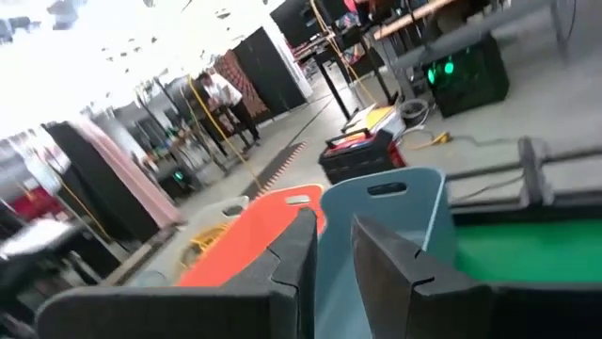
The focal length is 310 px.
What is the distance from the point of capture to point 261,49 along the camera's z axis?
5.159 m

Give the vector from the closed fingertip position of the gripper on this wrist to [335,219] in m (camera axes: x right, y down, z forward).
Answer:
(0.024, 0.037, 0.240)

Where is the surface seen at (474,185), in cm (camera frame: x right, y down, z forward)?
(92.7, 8.1, 165.1)

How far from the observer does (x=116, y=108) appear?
4.459 m

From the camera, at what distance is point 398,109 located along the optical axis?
2817mm

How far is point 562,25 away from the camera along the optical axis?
261.5 centimetres

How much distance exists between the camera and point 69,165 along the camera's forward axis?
355.1cm

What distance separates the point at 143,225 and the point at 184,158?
1.375 meters

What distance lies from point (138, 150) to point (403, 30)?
4038 mm

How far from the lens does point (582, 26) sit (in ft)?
8.309

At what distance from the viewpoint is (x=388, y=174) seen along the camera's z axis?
0.311 meters

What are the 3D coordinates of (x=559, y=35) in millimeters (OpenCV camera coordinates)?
(2237, -1197, 2642)

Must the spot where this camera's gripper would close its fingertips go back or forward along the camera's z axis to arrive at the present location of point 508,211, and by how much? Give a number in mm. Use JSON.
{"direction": "forward", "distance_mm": 164}

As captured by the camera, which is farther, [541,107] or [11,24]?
[11,24]

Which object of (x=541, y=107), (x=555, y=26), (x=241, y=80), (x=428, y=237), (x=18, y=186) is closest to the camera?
(x=428, y=237)

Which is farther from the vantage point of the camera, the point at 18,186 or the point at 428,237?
the point at 18,186

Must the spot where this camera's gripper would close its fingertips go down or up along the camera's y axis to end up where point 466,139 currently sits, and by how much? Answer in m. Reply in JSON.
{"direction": "up", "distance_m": 0.237}

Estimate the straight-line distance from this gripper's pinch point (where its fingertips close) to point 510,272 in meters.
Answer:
0.207

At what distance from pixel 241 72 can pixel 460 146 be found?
402.2 cm

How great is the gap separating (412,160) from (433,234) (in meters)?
2.153

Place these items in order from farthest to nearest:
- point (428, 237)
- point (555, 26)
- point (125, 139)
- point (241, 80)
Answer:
1. point (241, 80)
2. point (125, 139)
3. point (555, 26)
4. point (428, 237)

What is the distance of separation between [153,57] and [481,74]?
14.565ft

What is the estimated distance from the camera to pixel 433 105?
2865 millimetres

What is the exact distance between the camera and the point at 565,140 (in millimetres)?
1542

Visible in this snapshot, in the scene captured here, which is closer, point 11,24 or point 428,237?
point 428,237

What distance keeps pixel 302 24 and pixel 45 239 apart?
3.124 metres

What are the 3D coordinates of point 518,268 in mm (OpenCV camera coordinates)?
(167, 76, 235)
